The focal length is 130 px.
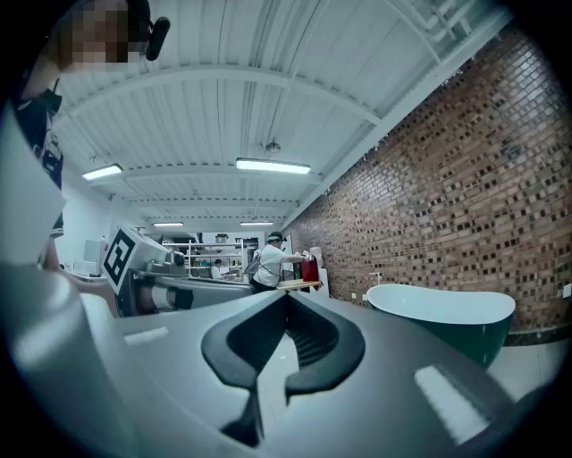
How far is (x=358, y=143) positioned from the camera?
71.34 inches

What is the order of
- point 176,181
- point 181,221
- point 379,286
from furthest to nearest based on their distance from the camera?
point 181,221 → point 176,181 → point 379,286

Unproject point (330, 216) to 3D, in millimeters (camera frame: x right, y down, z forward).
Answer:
(863, -191, 2639)

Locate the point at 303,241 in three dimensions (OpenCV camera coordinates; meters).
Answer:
(0.468, 0.453, 3.887)

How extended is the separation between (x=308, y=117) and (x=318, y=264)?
254.5 centimetres

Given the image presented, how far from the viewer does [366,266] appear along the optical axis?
1751 millimetres

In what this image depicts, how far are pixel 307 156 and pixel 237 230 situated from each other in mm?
3759

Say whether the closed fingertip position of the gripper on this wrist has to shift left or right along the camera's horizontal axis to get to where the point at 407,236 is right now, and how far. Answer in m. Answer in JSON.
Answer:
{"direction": "right", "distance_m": 1.331}

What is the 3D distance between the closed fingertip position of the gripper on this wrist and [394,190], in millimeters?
1837

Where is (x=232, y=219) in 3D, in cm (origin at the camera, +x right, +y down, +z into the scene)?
(-211.3, -26.4, 501.0)

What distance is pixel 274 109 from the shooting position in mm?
1426

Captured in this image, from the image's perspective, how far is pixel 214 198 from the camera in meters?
3.56

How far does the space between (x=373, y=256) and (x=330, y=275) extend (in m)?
1.16

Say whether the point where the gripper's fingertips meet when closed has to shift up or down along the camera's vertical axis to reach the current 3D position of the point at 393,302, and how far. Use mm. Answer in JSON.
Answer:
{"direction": "down", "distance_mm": 721}

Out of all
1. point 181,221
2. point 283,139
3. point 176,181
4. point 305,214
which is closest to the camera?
point 283,139

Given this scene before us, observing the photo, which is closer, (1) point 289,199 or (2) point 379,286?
(2) point 379,286

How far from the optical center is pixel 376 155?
1.51 m

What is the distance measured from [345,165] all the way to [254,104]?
1708mm

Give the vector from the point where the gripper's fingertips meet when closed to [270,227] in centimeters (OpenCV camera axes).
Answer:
(-66.4, -0.4, 517.5)

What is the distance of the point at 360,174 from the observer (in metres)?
1.83

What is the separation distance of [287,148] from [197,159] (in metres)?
1.66

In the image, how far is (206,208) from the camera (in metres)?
4.14

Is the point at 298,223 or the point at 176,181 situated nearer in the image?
the point at 176,181

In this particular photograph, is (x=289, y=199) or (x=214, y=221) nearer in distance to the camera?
(x=289, y=199)

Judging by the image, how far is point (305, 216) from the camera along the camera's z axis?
12.330ft

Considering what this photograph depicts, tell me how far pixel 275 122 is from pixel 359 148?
1.31 metres

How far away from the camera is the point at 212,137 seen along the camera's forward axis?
1.70m
